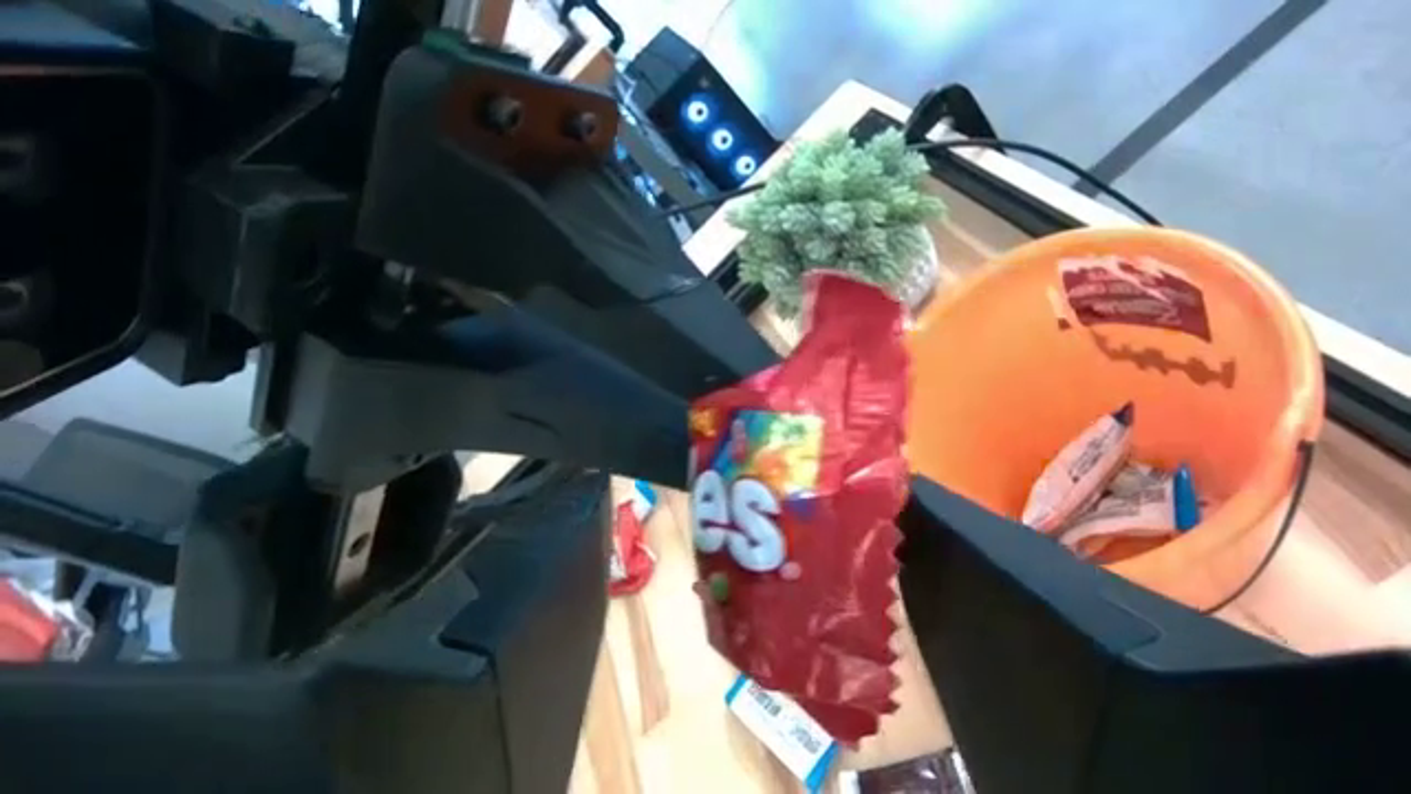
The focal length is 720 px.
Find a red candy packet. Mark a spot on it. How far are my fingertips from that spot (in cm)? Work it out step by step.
Where the fingertips would meet: at (771, 514), depth ~ 10.9 cm
Red candy packet: at (796, 431), depth ~ 8.8 cm
Forward = object depth - fingertip depth = 8.8 - 10.9 = -2.1 cm
Right of the fingertips ~ 0.1 cm
Down from the fingertips ~ -1.4 cm
Straight-line distance = sqrt(forward**2 + right**2 + down**2) = sqrt((-2.1)**2 + 0.1**2 + (-1.4)**2) = 2.5 cm
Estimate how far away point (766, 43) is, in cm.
305.6
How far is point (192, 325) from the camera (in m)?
0.119
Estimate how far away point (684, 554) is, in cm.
58.0
